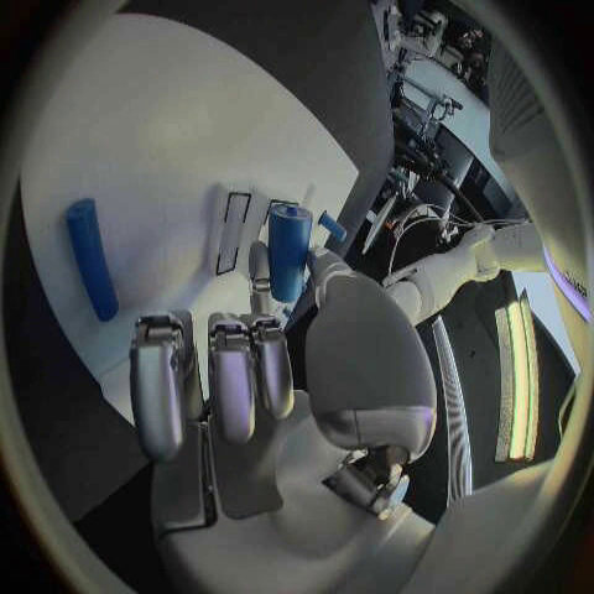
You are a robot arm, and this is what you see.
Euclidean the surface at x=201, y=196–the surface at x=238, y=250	45 millimeters
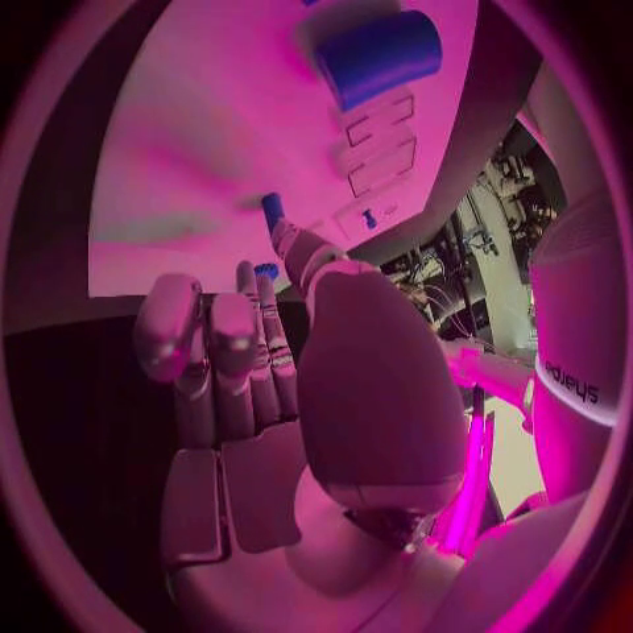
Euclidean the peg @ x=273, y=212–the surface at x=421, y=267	1412 millimeters
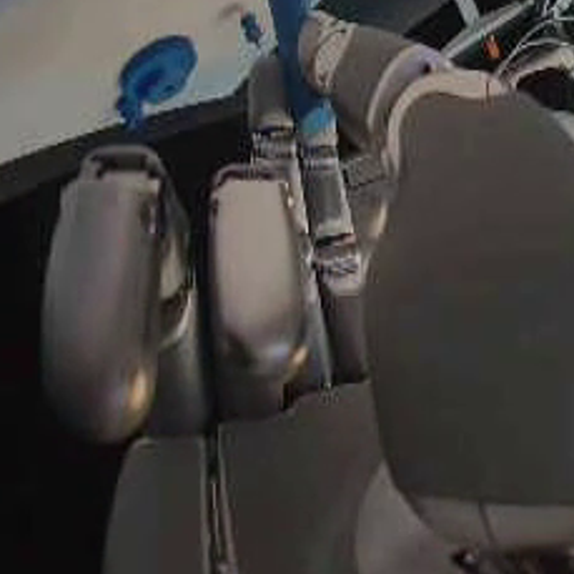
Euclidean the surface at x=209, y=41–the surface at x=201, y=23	30 millimeters
